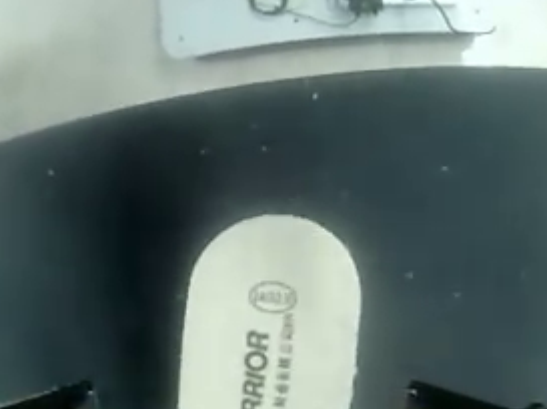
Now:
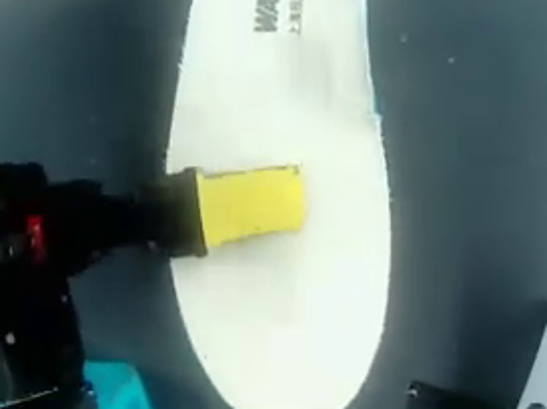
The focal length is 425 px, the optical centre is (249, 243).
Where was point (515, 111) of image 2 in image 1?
[518, 335]
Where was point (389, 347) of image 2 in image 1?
out of view
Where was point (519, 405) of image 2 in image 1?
out of view
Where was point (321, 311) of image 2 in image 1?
out of view
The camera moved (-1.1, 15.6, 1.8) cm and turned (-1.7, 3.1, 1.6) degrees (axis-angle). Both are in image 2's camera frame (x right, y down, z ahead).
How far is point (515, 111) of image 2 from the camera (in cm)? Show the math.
In image 1: (518, 335)
Lens distortion: too large to triangulate
Depth by eye ≈ 26.4 cm
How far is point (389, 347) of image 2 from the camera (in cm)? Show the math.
In image 1: out of view, so can't triangulate
Depth by eye ≈ 33.5 cm
